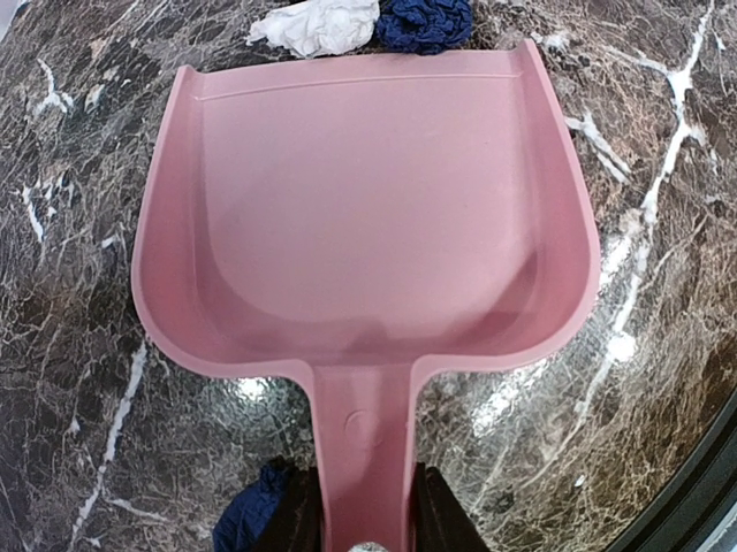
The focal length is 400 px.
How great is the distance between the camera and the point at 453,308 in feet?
0.420

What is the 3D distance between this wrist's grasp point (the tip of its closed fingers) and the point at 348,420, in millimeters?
19

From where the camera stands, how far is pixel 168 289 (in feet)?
0.387

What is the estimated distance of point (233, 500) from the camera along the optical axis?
13.8 centimetres

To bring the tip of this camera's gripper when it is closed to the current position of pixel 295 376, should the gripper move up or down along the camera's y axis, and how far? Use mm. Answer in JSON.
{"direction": "up", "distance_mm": 30}

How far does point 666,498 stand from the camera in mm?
120

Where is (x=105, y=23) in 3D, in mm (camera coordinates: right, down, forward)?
(-146, -147, 162)

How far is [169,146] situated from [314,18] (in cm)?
7.4

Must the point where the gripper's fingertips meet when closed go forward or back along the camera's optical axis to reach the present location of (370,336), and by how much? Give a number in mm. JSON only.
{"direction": "forward", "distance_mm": 36}

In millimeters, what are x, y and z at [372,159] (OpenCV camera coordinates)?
(5, -42, 138)

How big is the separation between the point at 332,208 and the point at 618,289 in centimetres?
11.2

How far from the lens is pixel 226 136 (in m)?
0.143

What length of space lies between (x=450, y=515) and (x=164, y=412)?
5.03 inches

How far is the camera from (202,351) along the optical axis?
0.348ft

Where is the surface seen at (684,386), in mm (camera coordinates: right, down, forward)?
(137, 46, 122)

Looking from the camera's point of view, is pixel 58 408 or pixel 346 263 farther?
pixel 58 408

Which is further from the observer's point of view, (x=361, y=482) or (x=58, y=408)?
(x=58, y=408)

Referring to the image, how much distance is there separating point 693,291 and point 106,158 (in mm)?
269

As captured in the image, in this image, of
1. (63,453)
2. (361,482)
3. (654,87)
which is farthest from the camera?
(63,453)

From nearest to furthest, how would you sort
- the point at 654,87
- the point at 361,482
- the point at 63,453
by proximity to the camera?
the point at 361,482 → the point at 654,87 → the point at 63,453

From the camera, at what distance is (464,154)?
5.33 inches

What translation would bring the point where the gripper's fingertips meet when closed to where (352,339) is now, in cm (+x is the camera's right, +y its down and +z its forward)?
(-0.4, -3.4, 3.6)

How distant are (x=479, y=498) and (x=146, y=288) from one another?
13.9 centimetres

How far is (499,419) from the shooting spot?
0.131 m

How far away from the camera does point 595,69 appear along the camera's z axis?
0.132 m

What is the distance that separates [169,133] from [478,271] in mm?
121

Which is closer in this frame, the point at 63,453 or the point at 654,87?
the point at 654,87
